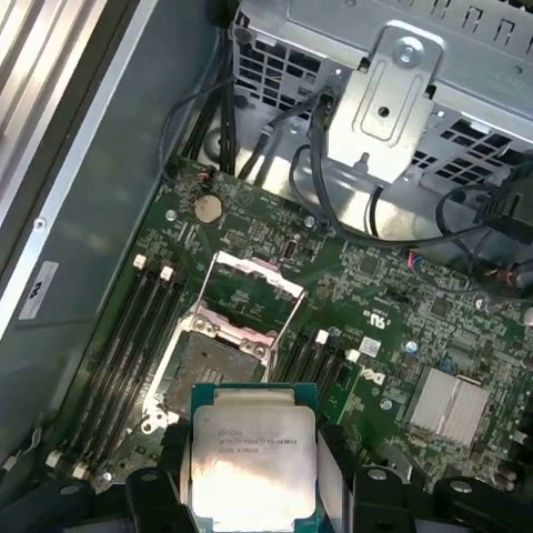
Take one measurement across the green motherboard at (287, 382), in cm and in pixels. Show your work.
True size ≈ 29.9 cm
Edge pixels: (107, 307), (497, 471)
Size in pixels = √((497 − 107)² + (471 − 307)²) = 423 px
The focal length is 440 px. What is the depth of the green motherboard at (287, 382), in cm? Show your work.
Distance from the camera = focal length × true size ÷ size in pixels = 440 × 29.9 ÷ 423 = 31.1 cm
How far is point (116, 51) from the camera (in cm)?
17.6
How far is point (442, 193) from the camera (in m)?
0.337
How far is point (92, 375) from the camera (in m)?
0.313
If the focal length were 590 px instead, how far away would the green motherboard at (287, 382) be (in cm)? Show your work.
Distance from the camera = focal length × true size ÷ size in pixels = 590 × 29.9 ÷ 423 = 41.7 cm
